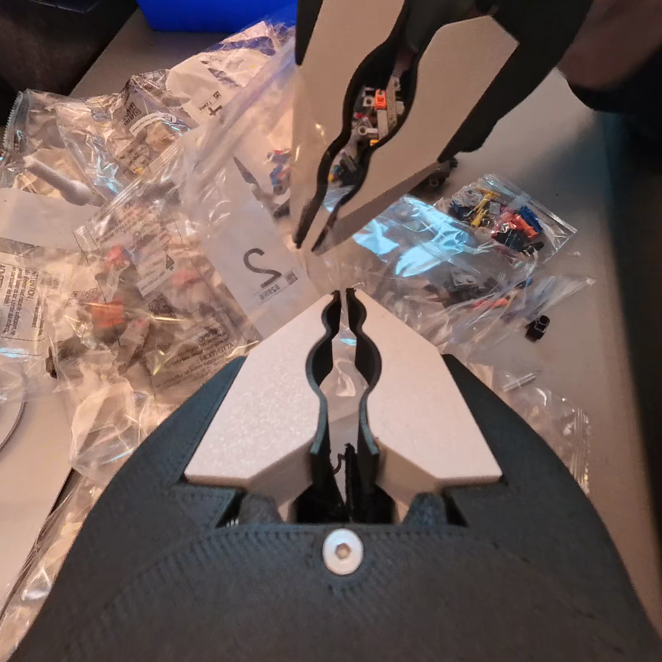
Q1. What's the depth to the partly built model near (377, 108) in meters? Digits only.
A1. 0.249

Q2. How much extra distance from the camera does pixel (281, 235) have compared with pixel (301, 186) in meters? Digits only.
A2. 0.032

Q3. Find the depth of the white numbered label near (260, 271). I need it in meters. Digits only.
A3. 0.167

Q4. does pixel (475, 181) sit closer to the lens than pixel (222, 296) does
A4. Nope

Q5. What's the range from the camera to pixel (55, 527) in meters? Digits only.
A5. 0.183

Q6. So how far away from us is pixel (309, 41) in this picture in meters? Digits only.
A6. 0.109

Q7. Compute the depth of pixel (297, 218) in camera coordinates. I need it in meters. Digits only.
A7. 0.139

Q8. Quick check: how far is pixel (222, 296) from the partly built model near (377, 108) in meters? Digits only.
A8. 0.194

